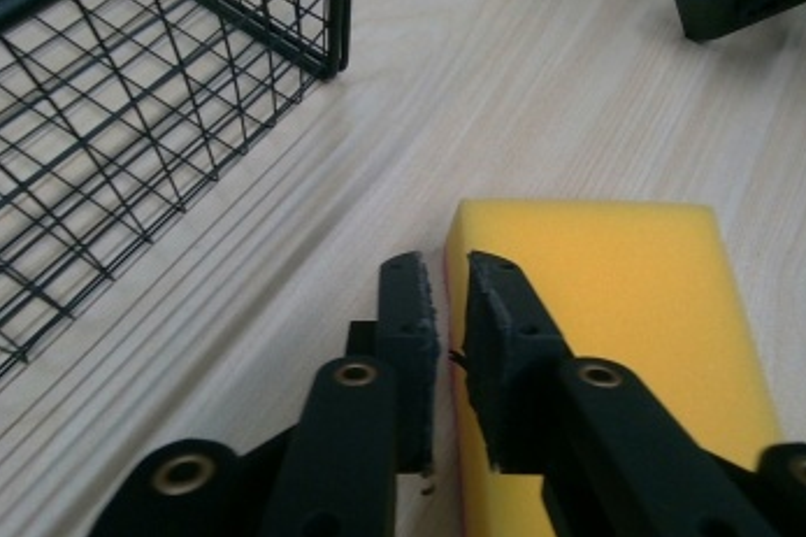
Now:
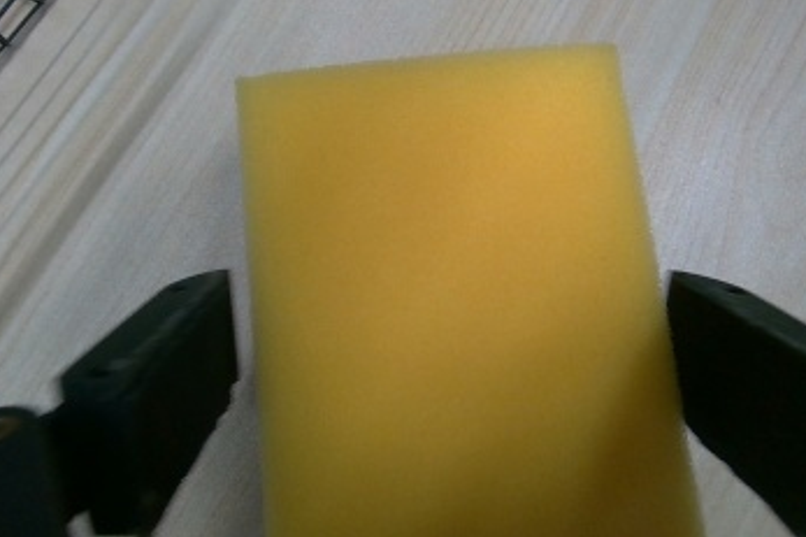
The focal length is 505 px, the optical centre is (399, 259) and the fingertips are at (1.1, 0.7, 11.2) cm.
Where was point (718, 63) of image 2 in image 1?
[755, 228]
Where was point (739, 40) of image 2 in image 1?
[768, 213]
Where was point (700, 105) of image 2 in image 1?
[745, 256]
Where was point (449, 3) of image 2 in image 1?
[564, 163]
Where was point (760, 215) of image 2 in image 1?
[799, 340]
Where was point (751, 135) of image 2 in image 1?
[784, 282]
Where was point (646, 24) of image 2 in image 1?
[702, 194]
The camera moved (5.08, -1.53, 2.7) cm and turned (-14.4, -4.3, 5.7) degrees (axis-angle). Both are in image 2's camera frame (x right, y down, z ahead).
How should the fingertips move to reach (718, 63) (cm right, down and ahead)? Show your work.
Same point in image 1: (755, 228)
Lens distortion: small
With the camera's turn undone = (755, 228) rotated by (14.4, 4.3, -5.7) degrees = (827, 47)
Shift in x = 827 − 718 = 109 px
Pixels from centre = 827 − 399 = 428 px
Depth = (focal length × move right − pixels from centre × move ahead) / shift = (505 × 5.08 − 428 × 2.7) / 109 = (2565.4 − 1155.6) / 109 = 1409.8 / 109 = 12.9 cm
Right of the camera ≈ 8.3 cm
Down from the camera ≈ -5.1 cm
From the fingertips = (right, down, depth) − fingertips = (8.3, -5.1, 12.9) − (1.1, 0.7, 11.2) = (7.2, -5.8, 1.7) cm
Between the fingers? no
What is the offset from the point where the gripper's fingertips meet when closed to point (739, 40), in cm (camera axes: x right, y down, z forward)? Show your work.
Same point in image 1: (768, 213)
Lens distortion: small
With the camera's turn undone = (768, 213) rotated by (14.4, 4.3, -5.7) degrees = (845, 27)
Shift in x = 845 − 739 = 106 px
Pixels from centre = 845 − 399 = 446 px
Depth = (focal length × move right − pixels from centre × move ahead) / shift = (505 × 5.08 − 446 × 2.7) / 106 = (2565.4 − 1204.2) / 106 = 1361.2 / 106 = 12.8 cm
Right of the camera ≈ 8.7 cm
Down from the camera ≈ -5.7 cm
From the fingertips = (right, down, depth) − fingertips = (8.7, -5.7, 12.8) − (1.1, 0.7, 11.2) = (7.6, -6.4, 1.6) cm
Between the fingers? no
